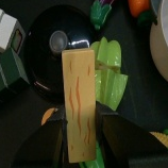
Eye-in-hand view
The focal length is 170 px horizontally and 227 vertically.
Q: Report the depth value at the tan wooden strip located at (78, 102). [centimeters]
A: The tan wooden strip located at (78, 102) sits about 12.4cm away.
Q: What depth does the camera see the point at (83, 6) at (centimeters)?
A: Maybe 27.0cm.
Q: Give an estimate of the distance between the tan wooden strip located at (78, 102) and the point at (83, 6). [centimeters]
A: My estimate is 17.9cm.
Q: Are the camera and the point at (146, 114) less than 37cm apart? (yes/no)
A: Yes
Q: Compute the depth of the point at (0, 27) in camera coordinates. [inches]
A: Depth: 8.8in.
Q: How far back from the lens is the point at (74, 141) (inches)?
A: I'd say 5.0in.
